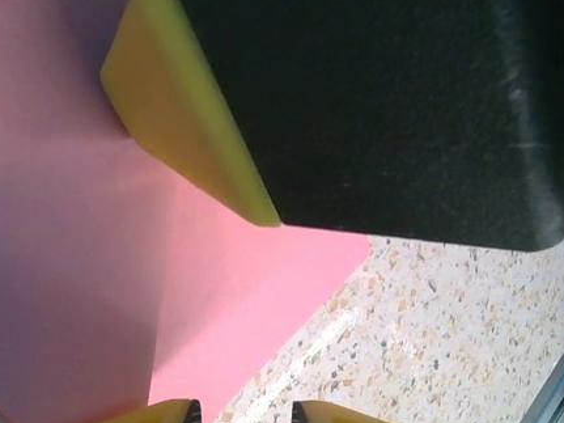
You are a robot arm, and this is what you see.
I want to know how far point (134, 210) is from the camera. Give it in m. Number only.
0.096
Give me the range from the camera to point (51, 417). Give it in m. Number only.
0.090
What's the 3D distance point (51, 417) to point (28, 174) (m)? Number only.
0.045
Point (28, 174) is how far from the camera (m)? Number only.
0.083
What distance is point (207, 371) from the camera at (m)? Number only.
0.113
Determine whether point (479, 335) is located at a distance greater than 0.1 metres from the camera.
yes
